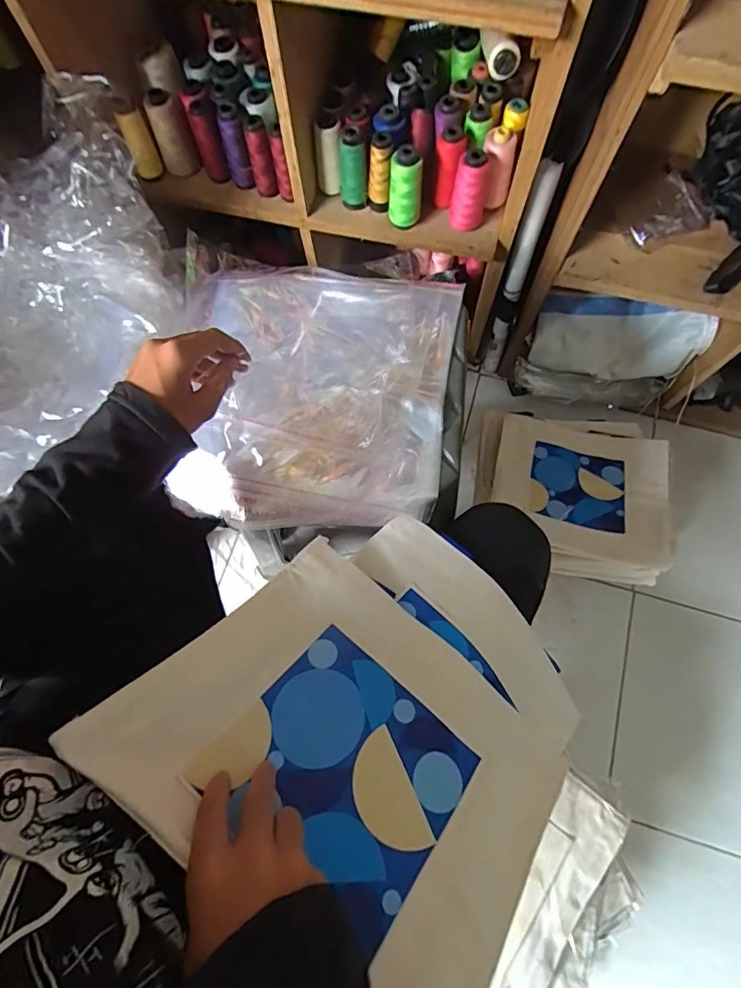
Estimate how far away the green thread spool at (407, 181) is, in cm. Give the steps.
Edges: (407, 143), (403, 230)
Real span ≈ 13.2 cm
Apparent span = sqrt((407 - 403)^2 + (230 - 143)^2) = 87 px
Focal length ≈ 480 px
Depth = focal length * real span / apparent span = 480 * 13.2 / 87 = 72.8 cm
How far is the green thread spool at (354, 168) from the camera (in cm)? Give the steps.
Edges: (353, 127), (353, 210)
Real span ≈ 13.1 cm
Apparent span = 210 - 127 = 83 px
Depth = focal length * real span / apparent span = 480 * 13.1 / 83 = 75.8 cm
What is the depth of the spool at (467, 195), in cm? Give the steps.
Edges: (477, 148), (462, 232)
Real span ≈ 13.0 cm
Apparent span = sqrt((477 - 462)^2 + (232 - 148)^2) = 85 px
Depth = focal length * real span / apparent span = 480 * 13.0 / 85 = 73.4 cm
